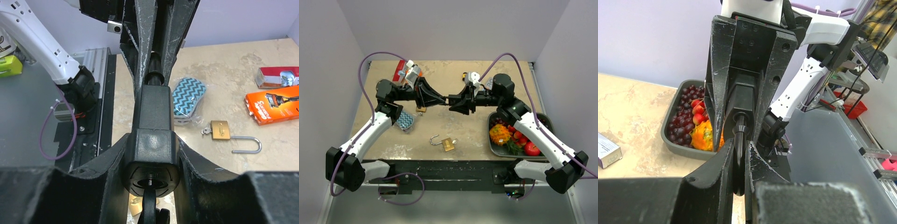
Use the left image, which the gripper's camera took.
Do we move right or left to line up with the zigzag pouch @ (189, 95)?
My answer: right.
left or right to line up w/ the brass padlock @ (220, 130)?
That's right.
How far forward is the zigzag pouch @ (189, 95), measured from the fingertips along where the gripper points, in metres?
0.292 metres ahead.
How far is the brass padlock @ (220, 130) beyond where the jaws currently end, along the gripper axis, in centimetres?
20.7 centimetres or so.
